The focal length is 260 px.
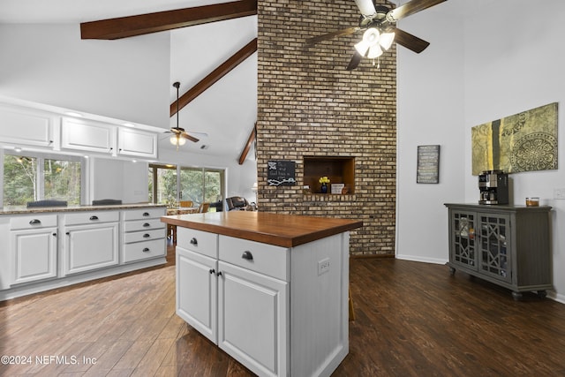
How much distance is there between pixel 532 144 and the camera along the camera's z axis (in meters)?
2.80

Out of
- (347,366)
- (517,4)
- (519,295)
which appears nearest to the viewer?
(347,366)

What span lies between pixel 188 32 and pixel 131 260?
3.64 m

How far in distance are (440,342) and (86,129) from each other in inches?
174

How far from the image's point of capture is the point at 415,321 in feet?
7.04

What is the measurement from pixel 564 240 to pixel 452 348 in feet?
5.99

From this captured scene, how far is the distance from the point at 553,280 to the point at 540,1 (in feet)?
9.45

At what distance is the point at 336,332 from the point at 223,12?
4289 millimetres

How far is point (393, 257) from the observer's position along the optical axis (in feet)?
13.8

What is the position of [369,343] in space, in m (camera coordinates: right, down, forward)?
(0.60, 1.08, 1.83)

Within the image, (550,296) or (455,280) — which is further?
(455,280)

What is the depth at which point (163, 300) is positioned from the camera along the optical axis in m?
2.59

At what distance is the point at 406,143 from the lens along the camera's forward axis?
409 centimetres

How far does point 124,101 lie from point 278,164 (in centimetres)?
234

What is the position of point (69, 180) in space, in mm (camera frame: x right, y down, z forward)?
(-2877, -107, 3555)

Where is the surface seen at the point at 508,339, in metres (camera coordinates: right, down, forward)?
(1.61, 1.08, 1.88)

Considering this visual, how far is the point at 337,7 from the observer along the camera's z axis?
165 inches

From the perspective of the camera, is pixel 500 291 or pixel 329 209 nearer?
pixel 500 291

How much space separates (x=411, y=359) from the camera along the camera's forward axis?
1.67m

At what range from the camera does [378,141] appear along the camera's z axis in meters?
4.22

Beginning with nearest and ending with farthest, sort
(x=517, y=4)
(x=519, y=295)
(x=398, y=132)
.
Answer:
(x=519, y=295) < (x=517, y=4) < (x=398, y=132)

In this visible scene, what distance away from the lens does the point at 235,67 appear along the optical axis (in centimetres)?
566
